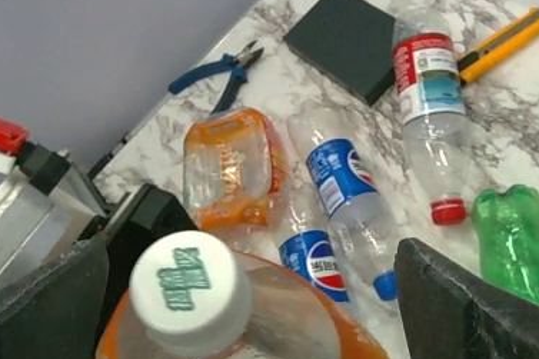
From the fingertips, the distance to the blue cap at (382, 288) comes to 39.6 cm.
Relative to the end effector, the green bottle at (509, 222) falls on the right.
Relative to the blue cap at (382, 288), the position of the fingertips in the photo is higher.
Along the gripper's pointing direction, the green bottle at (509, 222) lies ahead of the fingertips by 19.3 cm.
